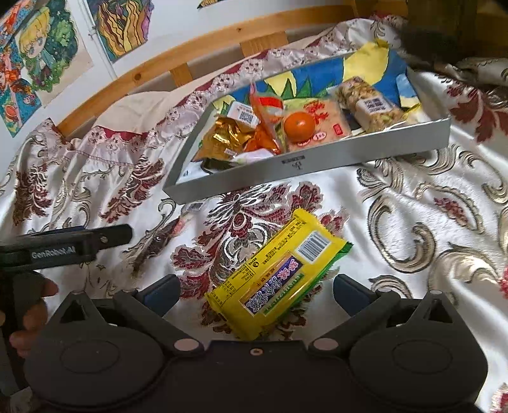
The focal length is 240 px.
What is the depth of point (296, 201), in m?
0.211
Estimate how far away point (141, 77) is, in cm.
48.4
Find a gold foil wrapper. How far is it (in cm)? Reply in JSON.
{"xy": [222, 140], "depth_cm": 28.0}
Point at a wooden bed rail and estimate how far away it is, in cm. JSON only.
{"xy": [190, 54], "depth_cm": 47.2}
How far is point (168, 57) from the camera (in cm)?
46.6
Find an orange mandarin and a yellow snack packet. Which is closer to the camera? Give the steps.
Orange mandarin: at (299, 126), depth ≈ 23.3 cm
Yellow snack packet: at (279, 273), depth ≈ 17.3 cm
Comparison: 17.3 < 23.3
Answer: yellow snack packet
